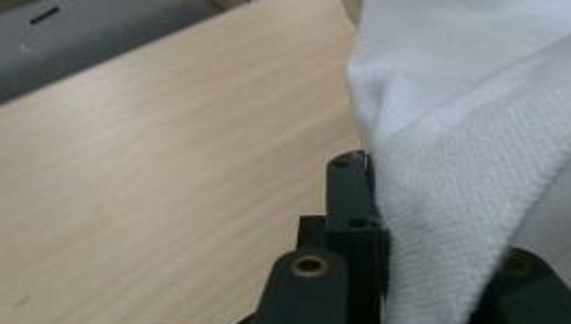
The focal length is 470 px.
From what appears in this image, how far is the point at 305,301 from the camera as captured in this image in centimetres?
6.3

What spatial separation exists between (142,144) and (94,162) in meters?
0.031

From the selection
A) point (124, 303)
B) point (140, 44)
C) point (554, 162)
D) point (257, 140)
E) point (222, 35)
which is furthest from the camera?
point (140, 44)

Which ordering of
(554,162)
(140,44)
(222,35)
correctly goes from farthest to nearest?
(140,44), (222,35), (554,162)

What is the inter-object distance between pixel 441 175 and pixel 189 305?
18.1 centimetres

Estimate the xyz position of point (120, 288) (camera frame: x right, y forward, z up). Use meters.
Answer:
(-0.081, 0.248, -0.063)

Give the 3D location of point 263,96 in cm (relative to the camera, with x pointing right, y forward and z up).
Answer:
(-1.5, 34.7, 4.7)

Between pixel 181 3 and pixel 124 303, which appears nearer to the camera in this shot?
pixel 124 303

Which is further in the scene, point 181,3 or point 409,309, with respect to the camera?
point 181,3

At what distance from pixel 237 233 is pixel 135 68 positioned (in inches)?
8.10

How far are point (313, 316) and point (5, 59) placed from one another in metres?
2.280

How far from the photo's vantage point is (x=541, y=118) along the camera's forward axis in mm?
73

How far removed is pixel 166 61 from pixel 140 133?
9.0 cm

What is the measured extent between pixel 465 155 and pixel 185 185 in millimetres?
232

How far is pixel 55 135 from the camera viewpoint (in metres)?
0.351

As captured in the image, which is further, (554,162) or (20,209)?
(20,209)

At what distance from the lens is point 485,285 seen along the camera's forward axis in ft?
0.212

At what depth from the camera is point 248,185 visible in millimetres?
284

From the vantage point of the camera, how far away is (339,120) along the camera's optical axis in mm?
313

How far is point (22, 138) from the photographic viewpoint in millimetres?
356

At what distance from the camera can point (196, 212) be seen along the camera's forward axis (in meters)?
0.275

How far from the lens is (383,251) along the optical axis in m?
0.083

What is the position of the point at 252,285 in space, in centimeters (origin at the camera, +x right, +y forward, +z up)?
(-1.5, 23.4, -6.0)
